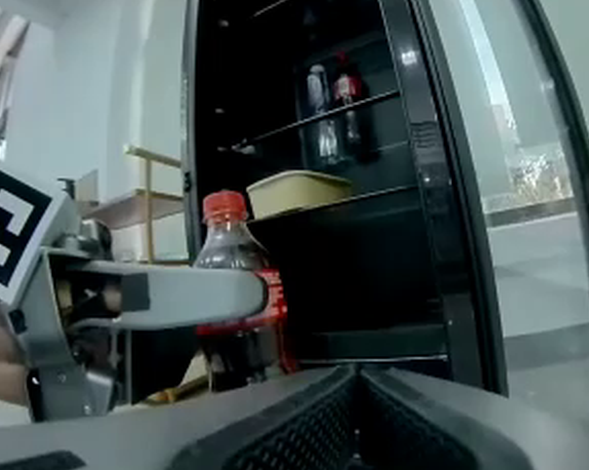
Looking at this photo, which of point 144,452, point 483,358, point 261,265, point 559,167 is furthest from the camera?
point 559,167

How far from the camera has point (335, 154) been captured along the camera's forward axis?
0.64m

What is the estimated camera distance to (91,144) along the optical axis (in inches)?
63.45

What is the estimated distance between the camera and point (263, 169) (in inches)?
22.95

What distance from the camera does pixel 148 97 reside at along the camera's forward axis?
5.474 feet

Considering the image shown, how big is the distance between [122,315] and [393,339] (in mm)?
407

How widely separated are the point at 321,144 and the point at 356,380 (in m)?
0.60

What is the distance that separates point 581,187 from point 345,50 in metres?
0.58

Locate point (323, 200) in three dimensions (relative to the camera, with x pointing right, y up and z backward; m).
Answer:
(0.039, 0.048, -0.423)

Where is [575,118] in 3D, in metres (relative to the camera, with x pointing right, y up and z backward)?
(0.449, 0.186, -0.349)

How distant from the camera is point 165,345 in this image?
221 millimetres

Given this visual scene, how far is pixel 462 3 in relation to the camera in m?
0.34

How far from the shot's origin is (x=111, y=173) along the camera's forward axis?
1547mm

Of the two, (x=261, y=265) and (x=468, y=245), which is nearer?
(x=261, y=265)

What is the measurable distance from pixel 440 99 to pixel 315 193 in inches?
8.21

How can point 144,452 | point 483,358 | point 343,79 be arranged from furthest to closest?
point 343,79 → point 483,358 → point 144,452

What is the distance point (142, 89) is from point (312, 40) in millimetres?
1486

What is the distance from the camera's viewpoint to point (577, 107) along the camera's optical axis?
1.139 ft

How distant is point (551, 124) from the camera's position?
1.210ft

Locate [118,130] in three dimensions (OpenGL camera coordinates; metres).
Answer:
(-0.984, 0.546, -1.584)

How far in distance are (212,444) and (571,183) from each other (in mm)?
552

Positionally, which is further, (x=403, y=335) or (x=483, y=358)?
(x=403, y=335)

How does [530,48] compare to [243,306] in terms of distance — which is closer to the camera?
[243,306]
